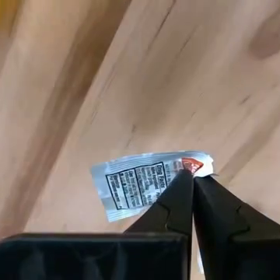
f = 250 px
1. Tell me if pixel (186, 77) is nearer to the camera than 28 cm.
yes
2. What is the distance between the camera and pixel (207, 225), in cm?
7.4 cm
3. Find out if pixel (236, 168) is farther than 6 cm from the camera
yes
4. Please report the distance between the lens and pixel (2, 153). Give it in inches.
6.4 in
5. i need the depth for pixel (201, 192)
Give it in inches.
3.2 in
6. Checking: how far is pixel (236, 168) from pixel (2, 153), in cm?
14.3 cm
